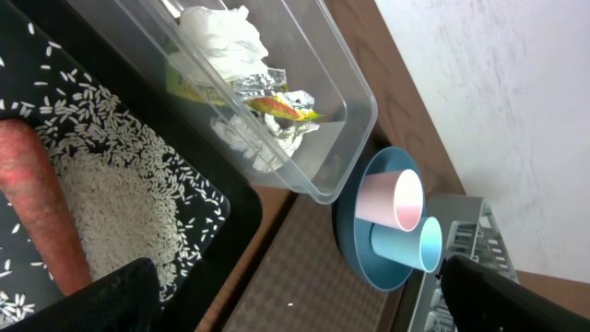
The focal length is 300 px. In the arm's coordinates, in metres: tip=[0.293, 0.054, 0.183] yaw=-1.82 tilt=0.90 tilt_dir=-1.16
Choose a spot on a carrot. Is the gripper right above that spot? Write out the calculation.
Carrot: pixel (29, 183)
Spot straight below the gripper: (122, 217)
Gap right in the image: about -0.056 m
Gap up in the image: about 0.026 m
Image right, in the arm's axes = (cos(yaw), sin(yaw)) = (cos(-1.82), sin(-1.82)) = (-0.247, -0.969)
Image up, in the arm's axes = (-sin(yaw), cos(yaw)) = (0.969, -0.247)
Move = gap right * image right + gap up * image up = -0.056 * (-0.247, -0.969) + 0.026 * (0.969, -0.247) = (0.039, 0.048) m
Target = tip + move = (0.293, 0.054) + (0.039, 0.048) = (0.332, 0.102) m
Distance to move = sqrt(0.039^2 + 0.048^2) = 0.062 m
Lined up (within 0.02 m)? 0.062 >= 0.02, so no
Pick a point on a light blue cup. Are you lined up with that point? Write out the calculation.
Light blue cup: pixel (412, 248)
Spot straight below the gripper: (122, 217)
Gap right in the image: about 0.325 m
Gap up in the image: about -0.059 m
Image right, in the arm's axes = (cos(yaw), sin(yaw)) = (cos(-1.82), sin(-1.82)) = (-0.247, -0.969)
Image up, in the arm's axes = (-sin(yaw), cos(yaw)) = (0.969, -0.247)
Move = gap right * image right + gap up * image up = 0.325 * (-0.247, -0.969) + (-0.059) * (0.969, -0.247) = (-0.137, -0.300) m
Target = tip + move = (0.293, 0.054) + (-0.137, -0.300) = (0.156, -0.246) m
Distance to move = sqrt((-0.137)^2 + (-0.300)^2) = 0.330 m
Lined up (within 0.02 m)? 0.330 >= 0.02, so no
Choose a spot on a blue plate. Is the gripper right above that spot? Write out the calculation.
Blue plate: pixel (385, 273)
Spot straight below the gripper: (122, 217)
Gap right in the image: about 0.345 m
Gap up in the image: about -0.106 m
Image right, in the arm's axes = (cos(yaw), sin(yaw)) = (cos(-1.82), sin(-1.82)) = (-0.247, -0.969)
Image up, in the arm's axes = (-sin(yaw), cos(yaw)) = (0.969, -0.247)
Move = gap right * image right + gap up * image up = 0.345 * (-0.247, -0.969) + (-0.106) * (0.969, -0.247) = (-0.188, -0.308) m
Target = tip + move = (0.293, 0.054) + (-0.188, -0.308) = (0.105, -0.254) m
Distance to move = sqrt((-0.188)^2 + (-0.308)^2) = 0.361 m
Lined up (within 0.02 m)? 0.361 >= 0.02, so no
